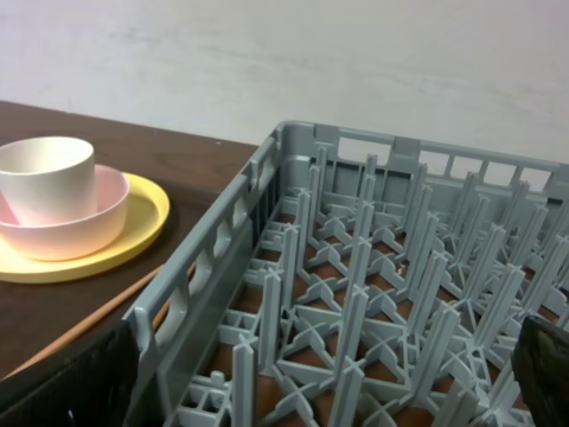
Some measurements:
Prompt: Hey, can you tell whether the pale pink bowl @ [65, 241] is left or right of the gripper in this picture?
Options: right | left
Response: left

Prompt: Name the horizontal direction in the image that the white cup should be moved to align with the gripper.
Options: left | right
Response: right

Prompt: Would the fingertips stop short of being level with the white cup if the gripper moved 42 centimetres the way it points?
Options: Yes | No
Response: No

